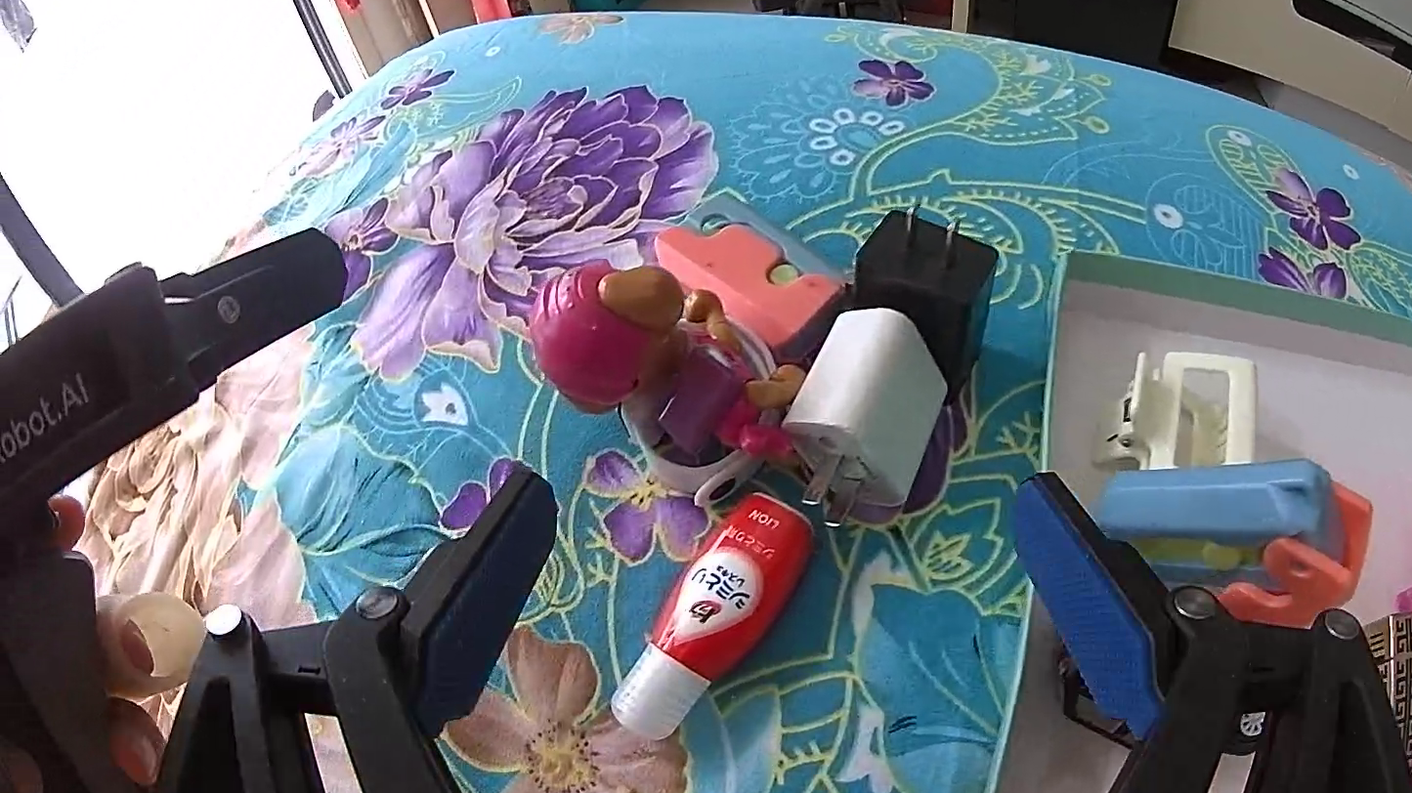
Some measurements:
Find the distance between the black plug adapter near [927, 275] and the red-and-white tube near [723, 608]. I need it in mm. Tell me briefly. Answer: Estimated: 107 mm.
I'd like to know the distance between the pink-haired doll near [635, 363] and the salmon block near [743, 275]. I need it in mm. Tell me briefly. Answer: Around 72 mm.
What is the Euclidean distance between the cream clip near [1181, 413] and the blue-and-orange stapler near [1230, 521]? I need it in mm. Tell me briefly. Answer: 59 mm or so.
Estimate the physical length of the white plug adapter near [870, 404] from the picture. I need it in mm. Tell me briefly. Answer: I'd say 64 mm.
